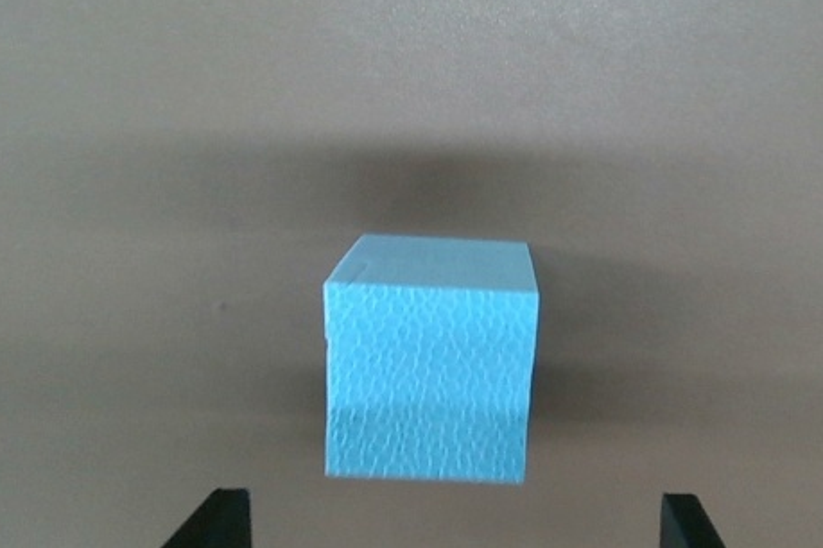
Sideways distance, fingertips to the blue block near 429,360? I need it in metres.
Left 0.011 metres.

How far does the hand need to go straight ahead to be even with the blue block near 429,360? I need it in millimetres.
44 millimetres.

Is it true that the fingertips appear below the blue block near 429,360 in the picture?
Yes.

